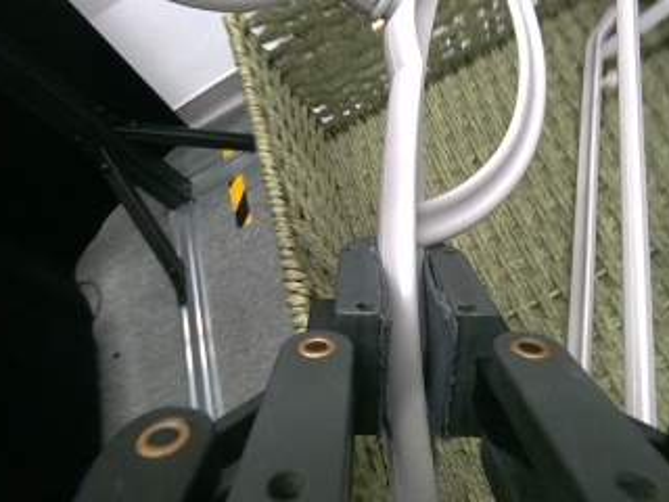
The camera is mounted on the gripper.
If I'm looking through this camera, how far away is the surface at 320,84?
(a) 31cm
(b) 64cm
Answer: a
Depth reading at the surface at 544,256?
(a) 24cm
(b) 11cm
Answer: a
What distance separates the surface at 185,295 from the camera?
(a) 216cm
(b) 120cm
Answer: b
